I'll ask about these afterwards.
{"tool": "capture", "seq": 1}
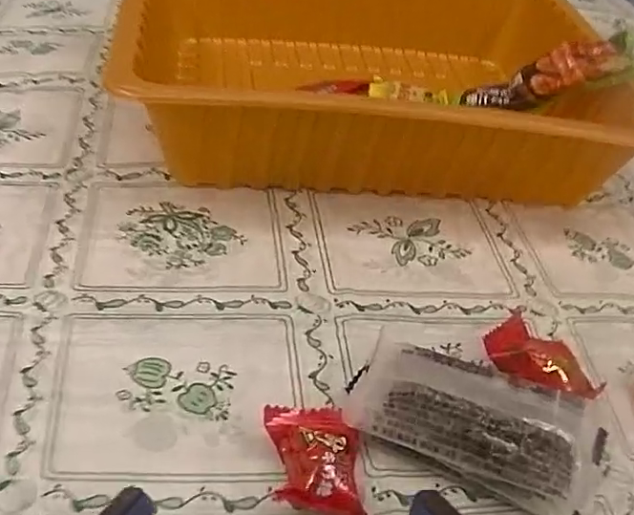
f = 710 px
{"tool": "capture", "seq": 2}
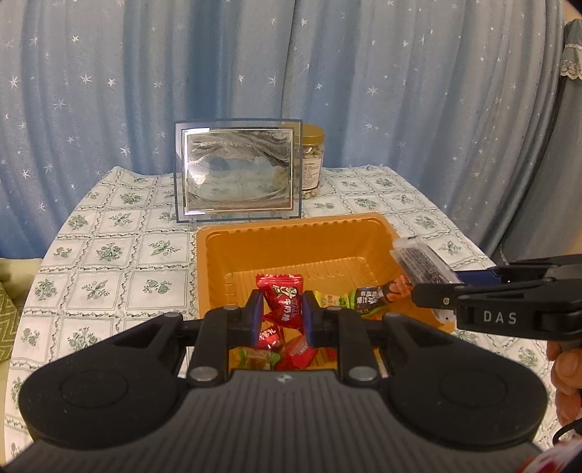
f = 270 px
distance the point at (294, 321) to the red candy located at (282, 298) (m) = 0.015
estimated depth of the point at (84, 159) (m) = 0.549
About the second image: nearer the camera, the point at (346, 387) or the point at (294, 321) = point at (346, 387)
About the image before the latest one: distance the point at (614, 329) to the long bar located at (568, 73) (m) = 0.145
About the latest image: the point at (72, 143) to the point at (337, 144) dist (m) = 0.726
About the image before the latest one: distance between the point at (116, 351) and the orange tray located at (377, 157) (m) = 0.145
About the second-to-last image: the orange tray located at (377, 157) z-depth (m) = 0.317
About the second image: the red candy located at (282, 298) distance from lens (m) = 0.154
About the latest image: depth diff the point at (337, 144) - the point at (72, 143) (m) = 0.218
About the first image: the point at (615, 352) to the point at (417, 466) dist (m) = 0.114
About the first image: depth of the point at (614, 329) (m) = 0.291
